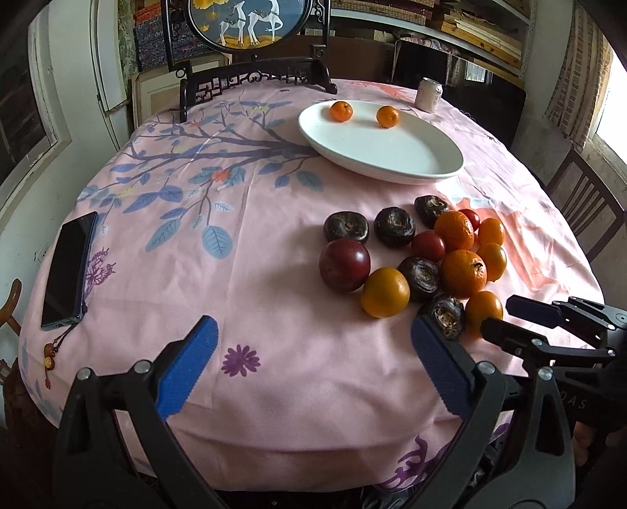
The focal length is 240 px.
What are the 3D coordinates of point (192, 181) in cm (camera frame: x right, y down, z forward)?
(-15.4, -8.5, 27.1)

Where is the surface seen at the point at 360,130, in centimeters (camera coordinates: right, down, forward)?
(7.8, -19.8, 36.4)

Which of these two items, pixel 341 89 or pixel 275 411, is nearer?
pixel 275 411

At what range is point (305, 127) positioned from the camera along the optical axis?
314mm

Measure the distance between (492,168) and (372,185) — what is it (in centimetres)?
29.2

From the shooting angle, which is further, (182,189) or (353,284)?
(182,189)

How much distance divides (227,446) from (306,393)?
6.2 cm

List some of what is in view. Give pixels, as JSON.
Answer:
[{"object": "dark smartphone", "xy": [69, 266]}]

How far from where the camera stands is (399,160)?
12.29 inches

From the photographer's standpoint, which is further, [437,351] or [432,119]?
[432,119]

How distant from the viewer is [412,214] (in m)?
0.252

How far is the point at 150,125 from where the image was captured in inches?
15.47

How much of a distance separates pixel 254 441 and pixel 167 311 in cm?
12.1

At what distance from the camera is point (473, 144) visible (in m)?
0.403

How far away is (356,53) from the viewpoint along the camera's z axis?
3.047 feet

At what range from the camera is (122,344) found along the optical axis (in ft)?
0.451

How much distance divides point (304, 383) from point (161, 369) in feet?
0.320

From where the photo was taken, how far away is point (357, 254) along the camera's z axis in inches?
6.76
